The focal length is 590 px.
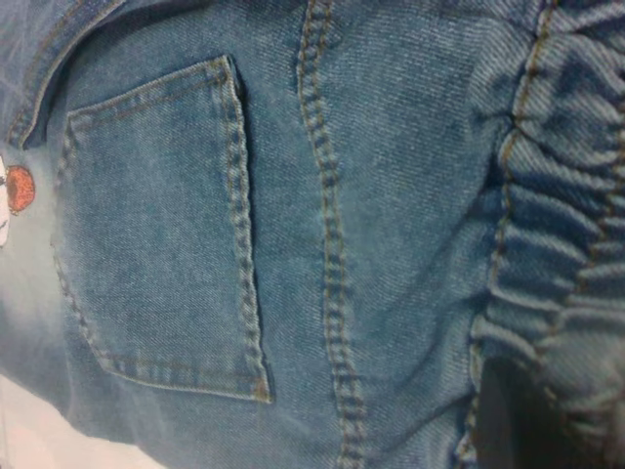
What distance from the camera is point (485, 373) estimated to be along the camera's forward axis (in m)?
0.119

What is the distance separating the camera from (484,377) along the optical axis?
0.117 m

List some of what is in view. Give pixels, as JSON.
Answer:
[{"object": "waistband", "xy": [557, 195]}]

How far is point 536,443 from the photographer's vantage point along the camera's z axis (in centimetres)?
9.2

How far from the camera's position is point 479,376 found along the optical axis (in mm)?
122

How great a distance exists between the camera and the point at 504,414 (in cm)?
10.1

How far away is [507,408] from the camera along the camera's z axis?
0.103 meters

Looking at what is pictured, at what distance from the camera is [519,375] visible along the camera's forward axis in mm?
115

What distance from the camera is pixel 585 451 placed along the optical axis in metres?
0.093
